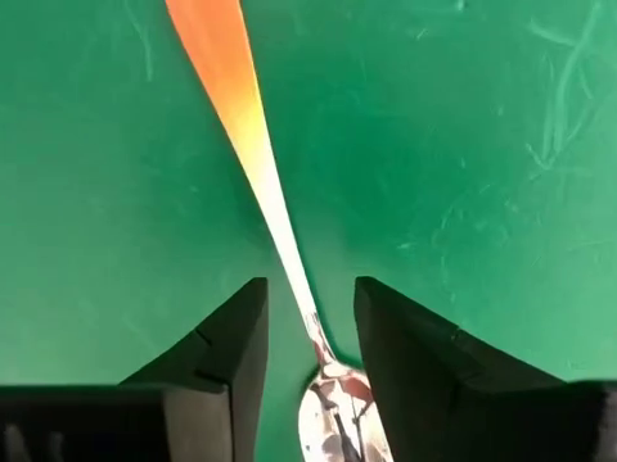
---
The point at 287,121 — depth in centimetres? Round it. 11 cm
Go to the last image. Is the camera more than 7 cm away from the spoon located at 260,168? Yes
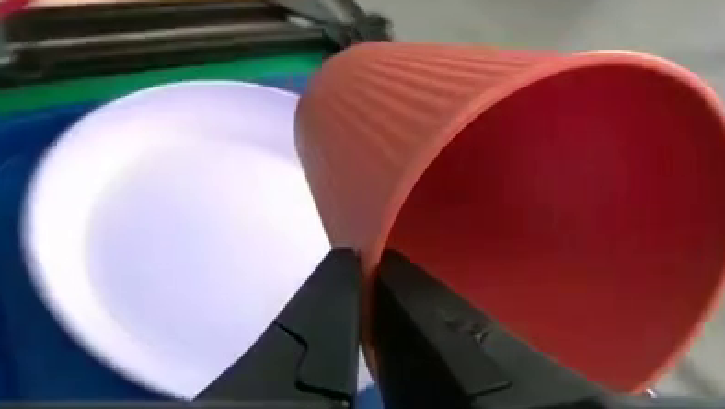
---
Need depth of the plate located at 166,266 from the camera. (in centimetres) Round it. 36 cm
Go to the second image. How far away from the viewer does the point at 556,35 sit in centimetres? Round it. 241 cm
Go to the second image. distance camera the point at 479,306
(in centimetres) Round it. 16 cm
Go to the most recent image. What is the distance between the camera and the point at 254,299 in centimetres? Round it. 36 cm
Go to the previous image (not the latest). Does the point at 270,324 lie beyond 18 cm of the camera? No
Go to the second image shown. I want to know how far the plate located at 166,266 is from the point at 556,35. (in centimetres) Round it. 234 cm
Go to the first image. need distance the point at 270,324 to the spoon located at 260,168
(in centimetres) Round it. 5 cm
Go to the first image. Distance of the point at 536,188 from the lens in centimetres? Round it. 12 cm
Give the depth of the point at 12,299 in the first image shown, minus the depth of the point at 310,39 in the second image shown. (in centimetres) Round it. -41 cm
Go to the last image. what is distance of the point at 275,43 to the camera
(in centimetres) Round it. 52 cm
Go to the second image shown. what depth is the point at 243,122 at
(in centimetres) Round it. 43 cm
